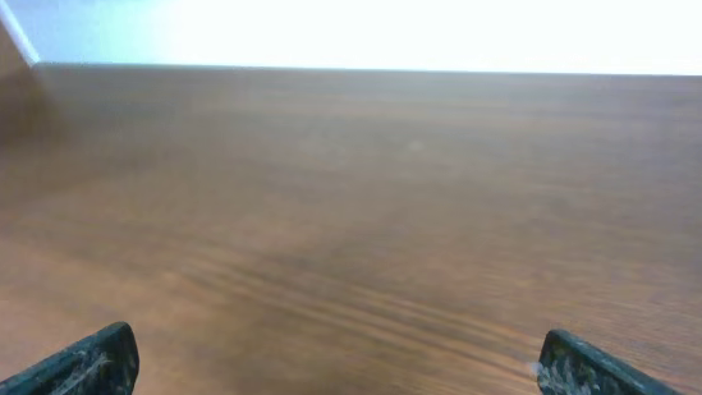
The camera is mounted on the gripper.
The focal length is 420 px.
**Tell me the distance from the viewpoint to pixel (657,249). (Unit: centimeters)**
29 centimeters

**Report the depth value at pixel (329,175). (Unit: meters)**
0.41 meters

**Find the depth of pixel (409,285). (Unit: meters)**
0.29 meters

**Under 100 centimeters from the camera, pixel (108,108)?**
Yes

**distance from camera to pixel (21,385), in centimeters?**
6 centimeters

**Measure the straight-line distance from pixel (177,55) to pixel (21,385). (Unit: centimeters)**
78 centimeters

